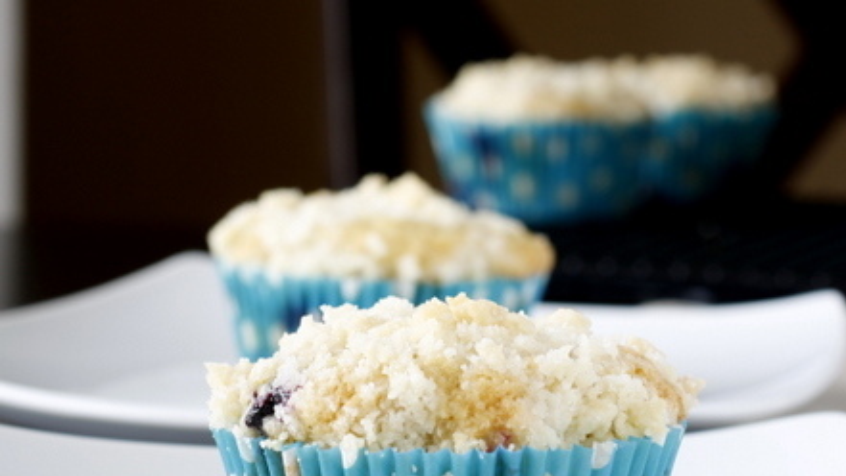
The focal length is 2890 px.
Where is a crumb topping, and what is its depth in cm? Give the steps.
Location: (449, 380)
Endpoints: (211, 380), (699, 380)
Size in pixels = 699 - 211 = 488 px
Real size ~ 7.3 cm
Depth = focal length * real size / size in pixels = 2890 * 7.3 / 488 = 43.2 cm
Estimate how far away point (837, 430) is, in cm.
50.2
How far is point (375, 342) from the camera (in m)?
0.439
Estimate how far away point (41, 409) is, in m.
0.554
